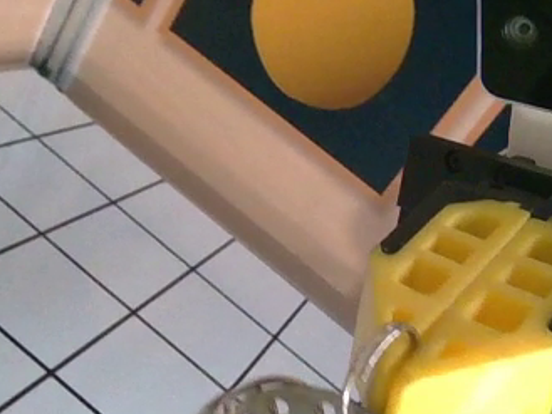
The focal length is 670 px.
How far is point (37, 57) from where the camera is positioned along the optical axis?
0.807 meters

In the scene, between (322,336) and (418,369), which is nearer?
(418,369)

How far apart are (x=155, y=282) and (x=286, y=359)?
136mm

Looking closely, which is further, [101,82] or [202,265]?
[101,82]

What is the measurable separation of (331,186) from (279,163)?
6.6cm

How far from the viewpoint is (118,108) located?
2.700ft

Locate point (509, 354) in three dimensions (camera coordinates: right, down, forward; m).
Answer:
(0.046, 0.029, 0.128)

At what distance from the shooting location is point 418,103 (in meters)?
0.692

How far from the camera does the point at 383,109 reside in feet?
2.322

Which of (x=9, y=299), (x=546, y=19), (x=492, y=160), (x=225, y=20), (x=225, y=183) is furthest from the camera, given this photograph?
(x=225, y=183)

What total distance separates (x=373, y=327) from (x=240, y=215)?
0.661 metres

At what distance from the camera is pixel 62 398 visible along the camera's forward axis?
44.1 cm

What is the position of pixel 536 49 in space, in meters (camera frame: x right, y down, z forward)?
(0.067, -0.041, 0.168)

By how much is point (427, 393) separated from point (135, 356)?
408 millimetres

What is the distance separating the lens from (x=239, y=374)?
0.551m

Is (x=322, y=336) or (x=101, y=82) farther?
(x=101, y=82)

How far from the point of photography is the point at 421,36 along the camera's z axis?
0.673 m

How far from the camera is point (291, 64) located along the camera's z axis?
731 mm

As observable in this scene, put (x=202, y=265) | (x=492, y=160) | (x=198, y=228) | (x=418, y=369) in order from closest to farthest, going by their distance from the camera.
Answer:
1. (x=418, y=369)
2. (x=492, y=160)
3. (x=202, y=265)
4. (x=198, y=228)

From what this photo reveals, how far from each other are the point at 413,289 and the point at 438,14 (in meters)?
0.565

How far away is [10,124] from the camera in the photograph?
0.649 m

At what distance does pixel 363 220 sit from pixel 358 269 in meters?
0.060

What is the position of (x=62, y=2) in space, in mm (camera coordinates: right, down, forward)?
(-242, -233, 776)
